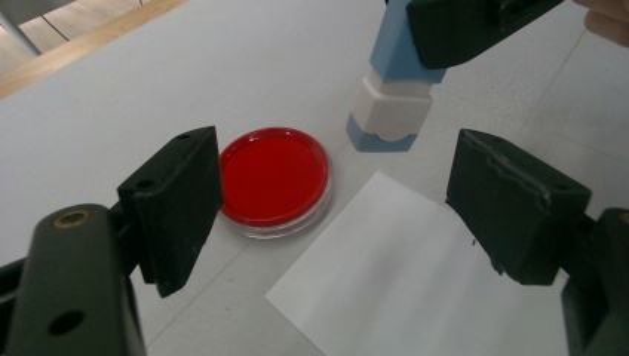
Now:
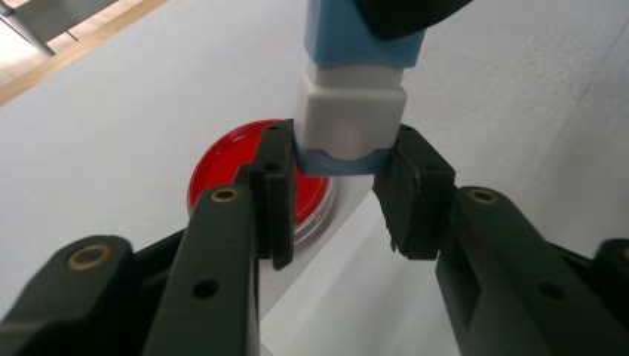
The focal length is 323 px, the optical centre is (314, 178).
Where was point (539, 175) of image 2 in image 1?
hidden
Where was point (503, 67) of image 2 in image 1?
[466, 99]
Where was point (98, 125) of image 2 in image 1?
[114, 119]
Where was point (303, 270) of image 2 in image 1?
[305, 249]
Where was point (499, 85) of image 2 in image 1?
[462, 113]
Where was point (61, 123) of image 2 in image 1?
[76, 115]
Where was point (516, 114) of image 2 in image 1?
hidden
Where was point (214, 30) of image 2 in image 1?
[222, 42]
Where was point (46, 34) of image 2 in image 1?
[19, 17]
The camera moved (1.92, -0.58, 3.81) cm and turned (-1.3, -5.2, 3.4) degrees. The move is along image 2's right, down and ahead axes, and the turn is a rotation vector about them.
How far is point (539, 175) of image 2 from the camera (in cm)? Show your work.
In image 1: hidden, so can't triangulate
Depth ≈ 15.3 cm
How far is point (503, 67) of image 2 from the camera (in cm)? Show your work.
In image 1: (466, 99)
Lens distortion: small
With the camera's turn undone = (466, 99) rotated by (1.3, 5.2, -3.4) degrees = (499, 77)
Shift in y = 77 − 67 = 10 px
Pixels from centre = 77 − 178 = -101 px
Depth = (focal length × move down − pixels from centre × move ahead) / shift = (323 × (-0.58) − (-101) × 3.81) / 10 = (-187.34 − (-384.81)) / 10 = 197.47 / 10 = 19.7 cm
